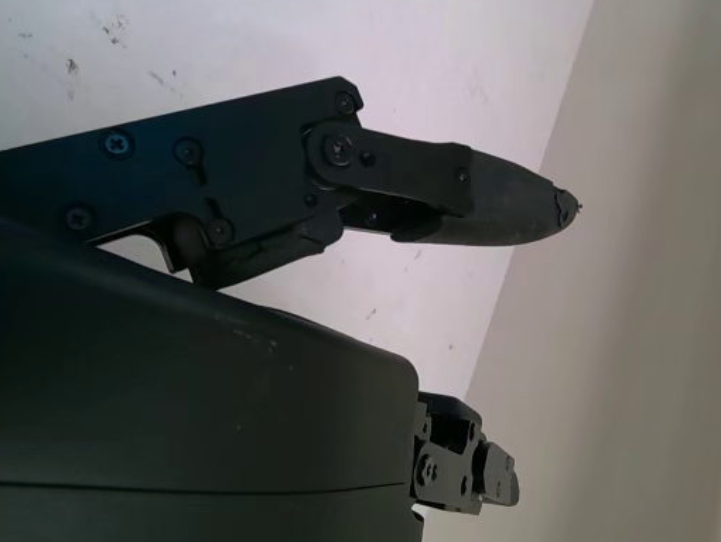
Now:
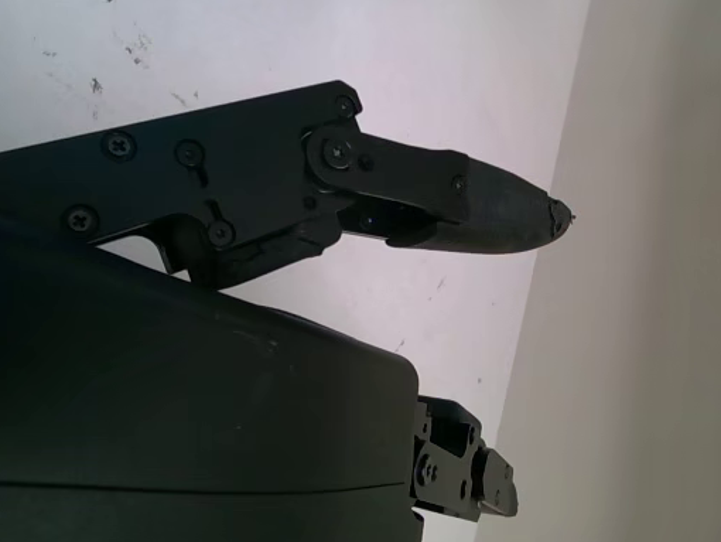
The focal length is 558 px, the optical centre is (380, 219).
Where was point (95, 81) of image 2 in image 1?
[71, 61]
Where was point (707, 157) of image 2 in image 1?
[697, 147]
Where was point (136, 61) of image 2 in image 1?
[113, 41]
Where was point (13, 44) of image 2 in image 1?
out of view
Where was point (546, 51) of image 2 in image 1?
[548, 27]
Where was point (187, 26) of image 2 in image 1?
[166, 6]
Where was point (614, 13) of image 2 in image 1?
out of view
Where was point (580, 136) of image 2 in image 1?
[575, 114]
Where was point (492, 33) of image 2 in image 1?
[491, 8]
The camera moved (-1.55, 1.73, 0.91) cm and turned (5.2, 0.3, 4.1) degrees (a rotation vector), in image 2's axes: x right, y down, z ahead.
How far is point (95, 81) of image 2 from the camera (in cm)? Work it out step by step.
Match in image 1: (71, 61)
Lens distortion: small
Without the rotation = (71, 61) rotated by (-5.2, -0.3, -4.1) degrees = (65, 136)
Disparity in y = 136 - 81 = 55 px
Pixels from centre = 136 - 219 = -83 px
Depth = (focal length * move down - pixels from centre * move ahead) / disparity = (558 * 1.73 - (-83) * 0.91) / 55 = (965.34 - (-75.53)) / 55 = 1040.87 / 55 = 18.9 cm
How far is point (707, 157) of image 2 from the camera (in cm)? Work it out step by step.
Match in image 1: (697, 147)
Lens distortion: small
Without the rotation = (697, 147) rotated by (-5.2, -0.3, -4.1) degrees = (686, 176)
Disparity in x = 686 - 707 = -21 px
Pixels from centre = 686 - 380 = 306 px
Depth = (focal length * move right - pixels from centre * move ahead) / disparity = (558 * (-1.55) - 306 * 0.91) / (-21) = (-864.9 - 278.46) / (-21) = -1143.36 / (-21) = 54.4 cm
